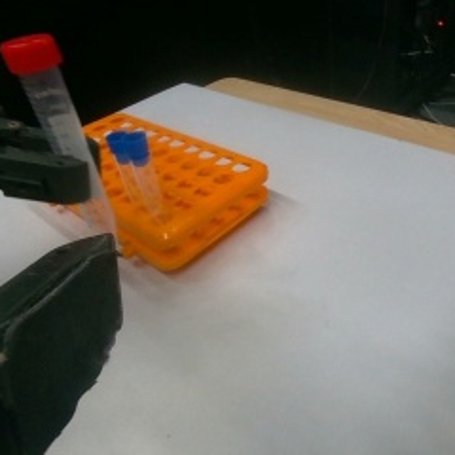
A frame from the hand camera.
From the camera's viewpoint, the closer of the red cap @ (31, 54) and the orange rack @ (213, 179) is the red cap.
